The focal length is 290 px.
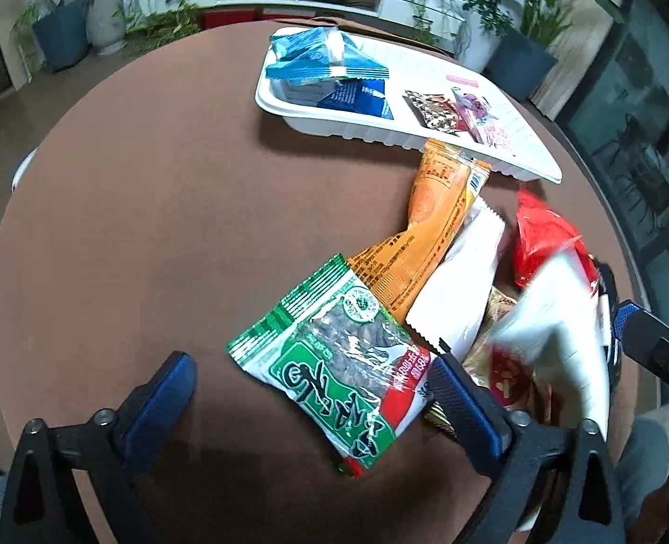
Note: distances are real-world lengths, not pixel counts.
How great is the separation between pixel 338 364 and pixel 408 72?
0.336m

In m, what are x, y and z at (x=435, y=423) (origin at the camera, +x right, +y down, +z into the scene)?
(0.054, 0.078, 0.130)

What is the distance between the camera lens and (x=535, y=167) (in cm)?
21.5

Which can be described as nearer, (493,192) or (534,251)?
(534,251)

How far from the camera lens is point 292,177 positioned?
18.6 cm

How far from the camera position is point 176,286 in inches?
5.44

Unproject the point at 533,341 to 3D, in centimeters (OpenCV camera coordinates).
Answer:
(8.9, 3.1, 10.5)

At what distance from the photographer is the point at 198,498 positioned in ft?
0.306

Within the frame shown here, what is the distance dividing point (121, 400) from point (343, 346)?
0.116m

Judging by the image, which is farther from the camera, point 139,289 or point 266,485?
point 139,289

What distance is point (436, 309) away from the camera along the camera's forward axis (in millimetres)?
146

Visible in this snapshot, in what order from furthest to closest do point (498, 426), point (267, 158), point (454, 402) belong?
1. point (267, 158)
2. point (454, 402)
3. point (498, 426)

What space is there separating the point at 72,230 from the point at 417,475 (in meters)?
0.259

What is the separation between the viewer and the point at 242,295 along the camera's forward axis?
0.473 ft

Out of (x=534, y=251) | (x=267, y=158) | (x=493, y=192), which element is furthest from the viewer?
(x=493, y=192)

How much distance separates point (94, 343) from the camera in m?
0.113

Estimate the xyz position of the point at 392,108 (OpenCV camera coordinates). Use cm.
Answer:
(6.0, -16.2, 25.2)

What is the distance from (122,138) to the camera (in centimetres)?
17.8

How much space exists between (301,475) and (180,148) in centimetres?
22.4

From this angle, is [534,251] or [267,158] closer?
[534,251]

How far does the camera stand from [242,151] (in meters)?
0.190

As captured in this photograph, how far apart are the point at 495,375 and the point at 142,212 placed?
234mm

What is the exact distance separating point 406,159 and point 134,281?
0.213 metres
